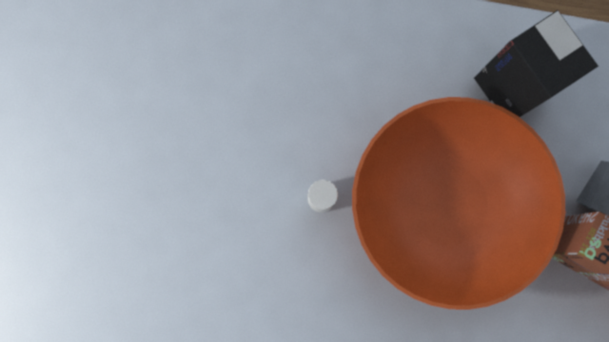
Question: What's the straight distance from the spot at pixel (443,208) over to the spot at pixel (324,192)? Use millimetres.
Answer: 103 mm.

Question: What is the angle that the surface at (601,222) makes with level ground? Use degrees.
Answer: 0 deg.

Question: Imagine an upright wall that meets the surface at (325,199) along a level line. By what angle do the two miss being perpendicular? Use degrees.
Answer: 0 deg.

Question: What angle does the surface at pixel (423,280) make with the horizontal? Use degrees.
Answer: 51 deg.

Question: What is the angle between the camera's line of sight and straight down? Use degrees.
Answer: 7 deg.

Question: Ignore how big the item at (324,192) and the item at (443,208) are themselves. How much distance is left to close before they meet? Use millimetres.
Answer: 11 mm.

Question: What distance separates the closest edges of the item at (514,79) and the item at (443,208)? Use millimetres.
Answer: 4 mm.

